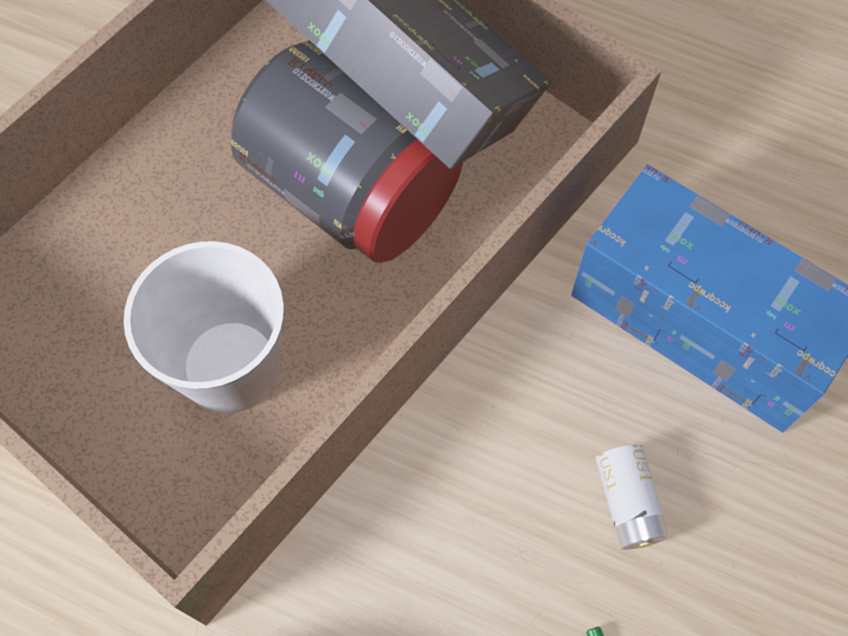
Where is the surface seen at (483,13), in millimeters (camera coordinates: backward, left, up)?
(-659, -36, 187)

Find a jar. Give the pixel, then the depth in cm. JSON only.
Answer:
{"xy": [338, 155], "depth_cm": 56.4}

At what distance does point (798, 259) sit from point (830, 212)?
0.349ft

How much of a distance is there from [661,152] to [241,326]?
0.278 meters

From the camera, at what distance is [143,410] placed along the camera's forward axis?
0.598 metres

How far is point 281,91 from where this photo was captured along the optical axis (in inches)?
22.67

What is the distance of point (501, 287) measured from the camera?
0.614 m

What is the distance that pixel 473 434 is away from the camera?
594mm

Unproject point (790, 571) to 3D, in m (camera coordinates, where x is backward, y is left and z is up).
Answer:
(-0.565, -0.193, -0.133)

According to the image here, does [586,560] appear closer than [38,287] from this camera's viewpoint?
Yes

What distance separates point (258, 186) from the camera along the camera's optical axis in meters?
0.651

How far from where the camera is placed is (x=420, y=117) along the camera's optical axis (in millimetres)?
555

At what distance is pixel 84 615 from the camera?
55.9cm

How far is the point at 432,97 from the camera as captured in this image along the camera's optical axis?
548mm

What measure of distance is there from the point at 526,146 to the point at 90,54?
26.1cm

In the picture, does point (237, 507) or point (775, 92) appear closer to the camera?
point (237, 507)

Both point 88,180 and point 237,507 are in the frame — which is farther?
point 88,180

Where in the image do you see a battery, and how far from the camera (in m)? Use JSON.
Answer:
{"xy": [632, 497], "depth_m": 0.554}

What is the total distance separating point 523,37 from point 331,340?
0.217m
